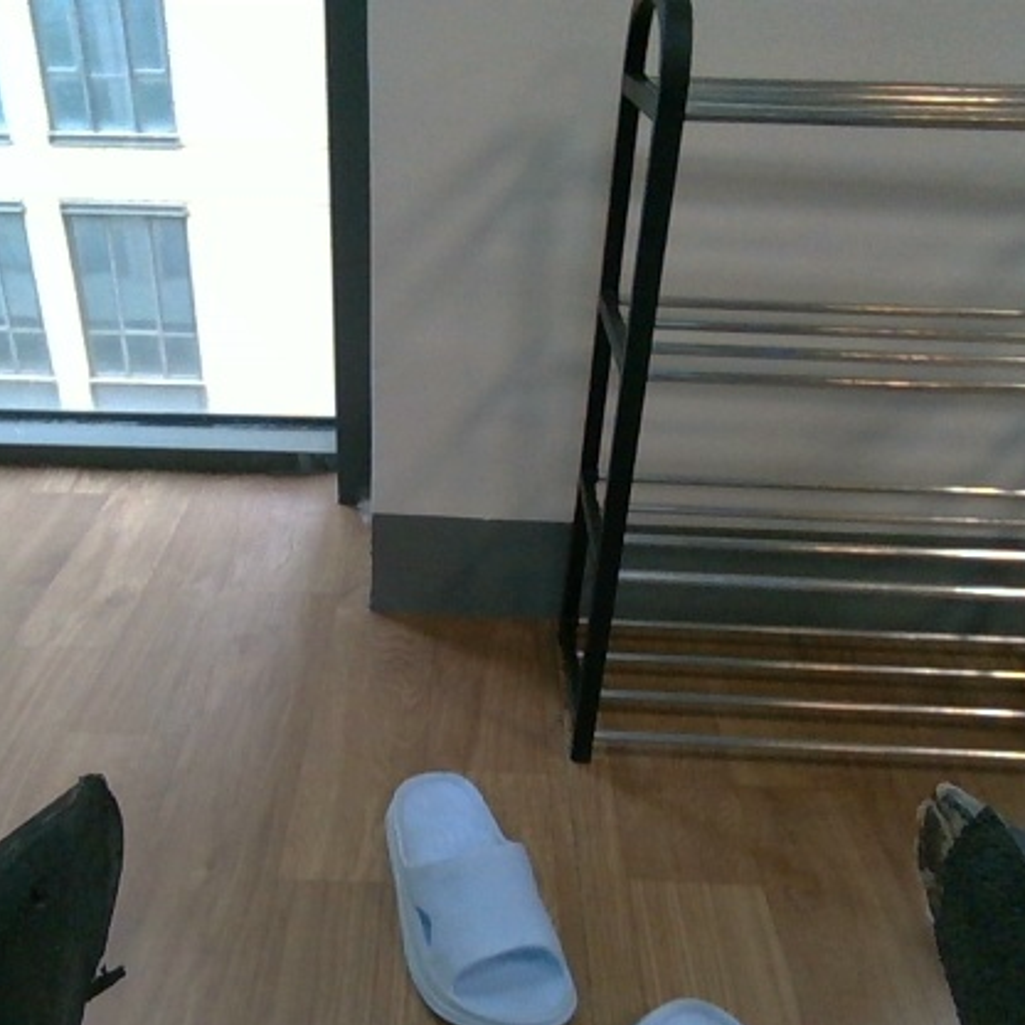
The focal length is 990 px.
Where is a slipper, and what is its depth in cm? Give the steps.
Location: (486, 962)
Edge pixels: (403, 932), (535, 884)
Apparent size = sqrt((535 - 403)^2 + (932 - 884)^2) = 140 px
Real size: about 9.5 cm
Depth = focal length * real size / apparent size = 990 * 9.5 / 140 = 67.2 cm
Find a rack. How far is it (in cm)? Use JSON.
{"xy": [700, 671], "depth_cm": 93.1}
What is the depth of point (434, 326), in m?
0.843
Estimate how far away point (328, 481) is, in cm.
132.5
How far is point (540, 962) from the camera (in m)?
0.631
